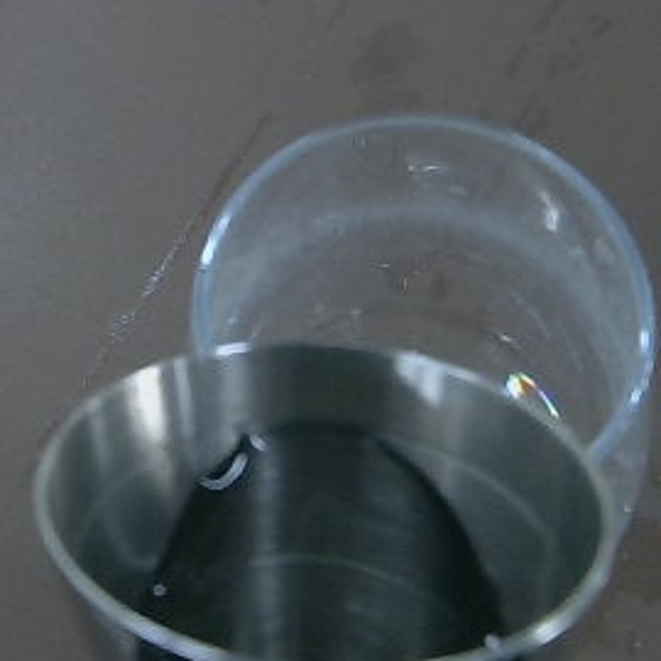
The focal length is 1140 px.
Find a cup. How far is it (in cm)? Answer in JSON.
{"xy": [321, 549], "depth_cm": 20.1}
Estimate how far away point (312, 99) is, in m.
0.406
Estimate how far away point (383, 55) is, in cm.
41.1
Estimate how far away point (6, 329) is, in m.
0.380
